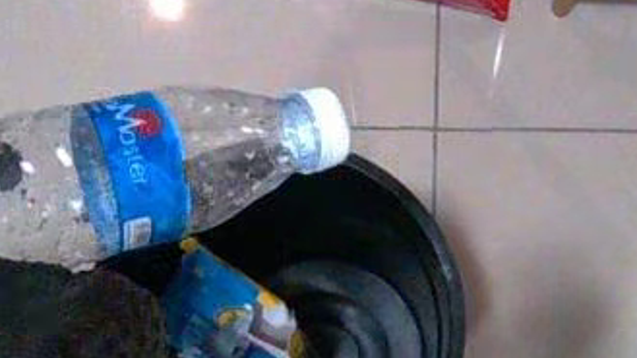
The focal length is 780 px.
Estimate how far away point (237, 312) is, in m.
0.535
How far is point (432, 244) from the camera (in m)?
0.480
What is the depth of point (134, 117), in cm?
23.7
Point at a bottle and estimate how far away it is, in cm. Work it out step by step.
Location: (60, 184)
Edges: (92, 104), (116, 253)
Size in the image = √((116 − 92)² + (253 − 104)²) = 151 px
Actual size ≈ 4.6 cm
Distance = focal length × actual size ÷ size in the image = 780 × 4.6 ÷ 151 = 23.8 cm
